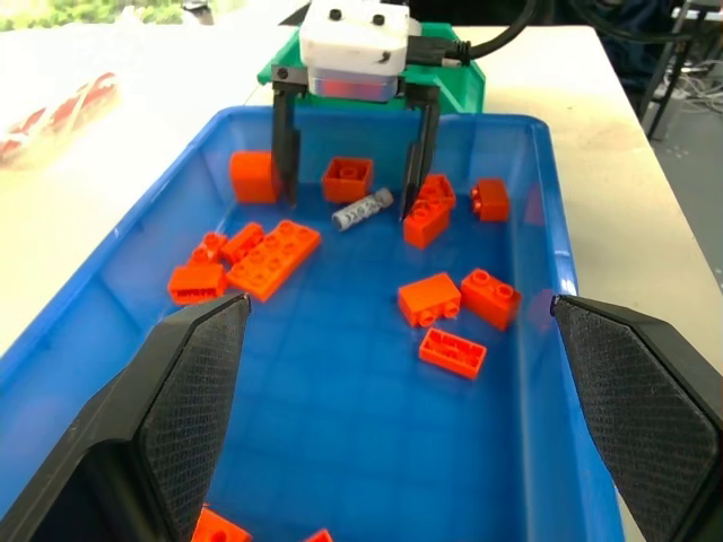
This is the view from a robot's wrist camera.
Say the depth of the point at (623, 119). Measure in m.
0.438 metres.
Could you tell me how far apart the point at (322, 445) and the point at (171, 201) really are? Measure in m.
0.176 metres.
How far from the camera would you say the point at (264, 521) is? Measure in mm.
190 millimetres.
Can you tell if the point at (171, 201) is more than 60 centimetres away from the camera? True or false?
False.
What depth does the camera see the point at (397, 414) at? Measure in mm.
219 millimetres.
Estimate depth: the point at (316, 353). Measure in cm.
24.7 centimetres.
